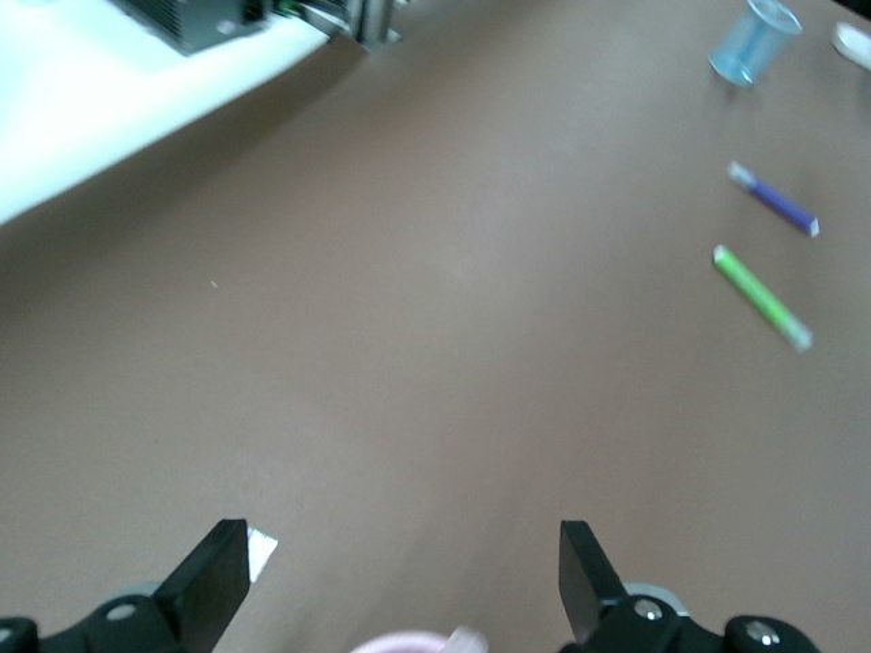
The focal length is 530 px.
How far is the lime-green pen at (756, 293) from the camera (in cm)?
53.4
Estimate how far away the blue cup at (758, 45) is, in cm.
81.5
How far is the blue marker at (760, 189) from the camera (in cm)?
65.0
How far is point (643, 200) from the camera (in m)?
0.603
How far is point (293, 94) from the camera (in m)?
0.542
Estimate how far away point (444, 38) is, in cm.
68.4
